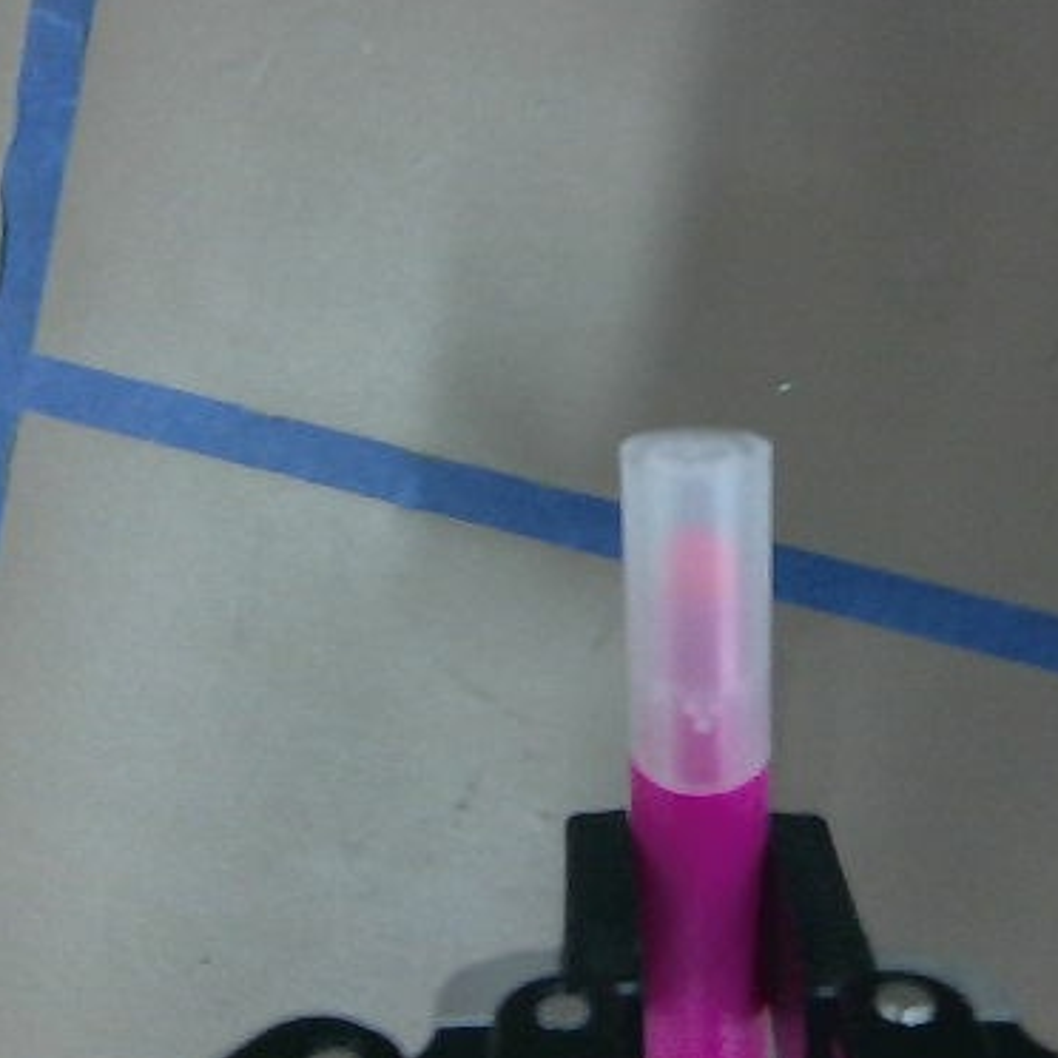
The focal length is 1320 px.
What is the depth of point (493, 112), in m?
0.213
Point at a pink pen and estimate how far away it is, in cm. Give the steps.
Location: (695, 487)
Edge pixels: (632, 765), (766, 765)
Apparent size = 766 - 632 = 134 px
Physical size ~ 1.5 cm
Depth = focal length * physical size / apparent size = 1320 * 1.5 / 134 = 14.8 cm
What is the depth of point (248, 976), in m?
0.246
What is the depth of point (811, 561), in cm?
22.7
